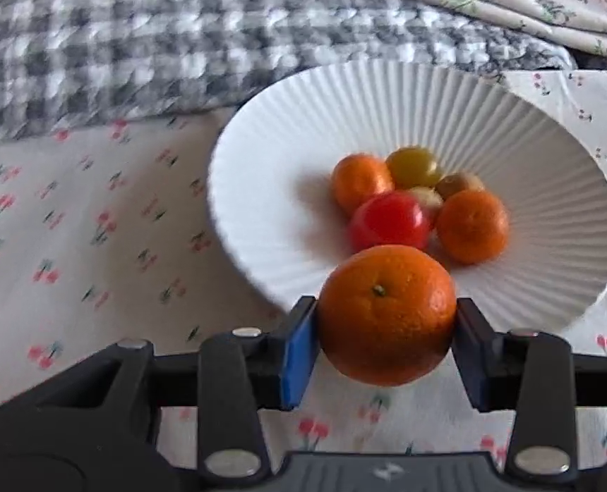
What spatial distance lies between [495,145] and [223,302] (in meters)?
0.187

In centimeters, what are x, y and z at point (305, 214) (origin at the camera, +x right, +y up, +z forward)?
(0.1, 1.6, 26.8)

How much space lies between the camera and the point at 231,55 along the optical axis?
0.334 meters

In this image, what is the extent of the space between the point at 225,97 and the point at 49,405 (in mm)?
285

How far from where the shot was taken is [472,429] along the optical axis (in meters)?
0.211

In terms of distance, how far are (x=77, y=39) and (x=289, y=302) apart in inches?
9.61

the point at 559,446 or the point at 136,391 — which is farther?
the point at 136,391

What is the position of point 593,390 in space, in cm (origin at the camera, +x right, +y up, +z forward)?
(5.5, -3.0, 8.8)

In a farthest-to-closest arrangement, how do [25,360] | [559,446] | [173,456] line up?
[25,360] > [173,456] > [559,446]

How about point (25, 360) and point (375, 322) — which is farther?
point (25, 360)

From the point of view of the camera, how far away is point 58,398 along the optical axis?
0.269ft

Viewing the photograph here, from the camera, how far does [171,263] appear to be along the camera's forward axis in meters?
0.262

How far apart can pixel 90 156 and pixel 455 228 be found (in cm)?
22.2

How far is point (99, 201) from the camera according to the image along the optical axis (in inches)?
11.24

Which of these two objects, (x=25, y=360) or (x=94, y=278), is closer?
(x=25, y=360)

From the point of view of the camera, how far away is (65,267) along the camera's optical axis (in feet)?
0.845

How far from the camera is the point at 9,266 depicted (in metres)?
0.255

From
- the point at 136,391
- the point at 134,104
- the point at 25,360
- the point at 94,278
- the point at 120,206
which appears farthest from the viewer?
the point at 134,104

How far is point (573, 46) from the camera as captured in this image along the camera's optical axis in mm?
387

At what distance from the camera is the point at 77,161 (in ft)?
1.006

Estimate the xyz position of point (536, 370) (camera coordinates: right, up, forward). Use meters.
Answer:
(0.039, -0.023, 0.083)

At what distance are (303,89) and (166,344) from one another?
0.557 feet

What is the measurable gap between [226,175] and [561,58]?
0.992 ft
